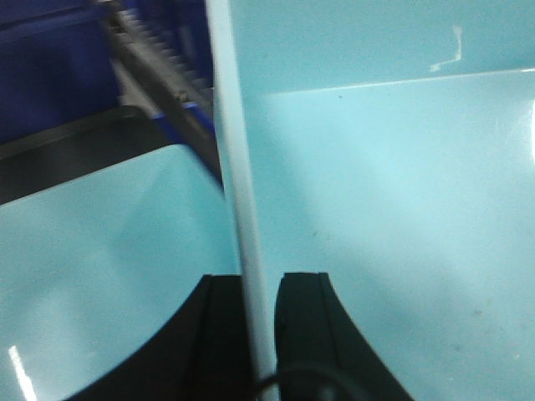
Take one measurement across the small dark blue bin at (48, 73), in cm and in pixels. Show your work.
Real size ≈ 14.1 cm
Edges: (35, 19), (61, 124)
Size in pixels = √((61 − 35)² + (124 − 19)²) = 108 px
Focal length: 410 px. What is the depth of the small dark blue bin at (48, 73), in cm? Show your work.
Depth = focal length × real size / size in pixels = 410 × 14.1 / 108 = 53.5 cm
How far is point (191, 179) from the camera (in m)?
0.33
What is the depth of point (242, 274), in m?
0.10
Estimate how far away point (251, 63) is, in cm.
19.3
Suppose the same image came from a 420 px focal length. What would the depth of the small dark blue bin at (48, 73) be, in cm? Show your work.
Depth = focal length × real size / size in pixels = 420 × 14.1 / 108 = 54.8 cm
